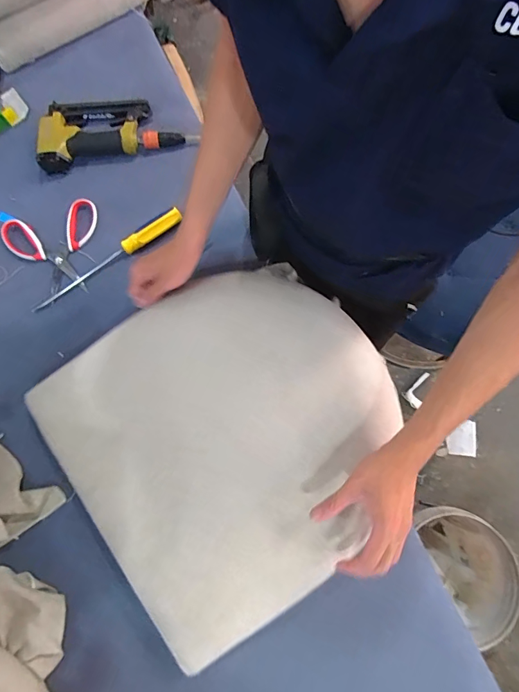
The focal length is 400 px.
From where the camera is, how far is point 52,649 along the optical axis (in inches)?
21.08

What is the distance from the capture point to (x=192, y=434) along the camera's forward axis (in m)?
0.54

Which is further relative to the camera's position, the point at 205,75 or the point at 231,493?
the point at 205,75

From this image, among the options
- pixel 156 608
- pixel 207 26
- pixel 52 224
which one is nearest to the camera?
pixel 156 608

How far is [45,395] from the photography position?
58.7 centimetres

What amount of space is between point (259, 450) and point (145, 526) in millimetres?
175

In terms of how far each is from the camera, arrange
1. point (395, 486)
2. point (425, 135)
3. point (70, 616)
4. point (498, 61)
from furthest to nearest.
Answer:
point (70, 616) > point (395, 486) > point (425, 135) > point (498, 61)

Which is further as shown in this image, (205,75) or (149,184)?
(205,75)

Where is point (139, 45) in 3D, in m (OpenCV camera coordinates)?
(-0.234, -0.584, 0.772)

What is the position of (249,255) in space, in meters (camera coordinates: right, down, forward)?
(-0.017, -0.156, 0.685)

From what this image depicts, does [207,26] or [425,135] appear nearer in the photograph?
[425,135]

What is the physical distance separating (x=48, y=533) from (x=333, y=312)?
0.54m

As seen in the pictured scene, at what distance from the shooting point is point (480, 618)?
39.64 inches

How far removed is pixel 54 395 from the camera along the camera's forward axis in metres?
0.58

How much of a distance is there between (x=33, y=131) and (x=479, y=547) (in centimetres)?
147.6

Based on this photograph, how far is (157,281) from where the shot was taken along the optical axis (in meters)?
0.56

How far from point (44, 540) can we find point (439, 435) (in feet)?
1.89

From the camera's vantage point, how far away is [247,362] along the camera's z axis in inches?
21.26

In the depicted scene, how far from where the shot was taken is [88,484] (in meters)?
0.54

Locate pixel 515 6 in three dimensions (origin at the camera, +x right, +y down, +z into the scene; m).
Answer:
(0.116, -0.154, 0.179)

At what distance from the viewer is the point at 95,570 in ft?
1.93

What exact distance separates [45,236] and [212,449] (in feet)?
1.55

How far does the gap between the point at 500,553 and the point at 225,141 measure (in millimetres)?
1128
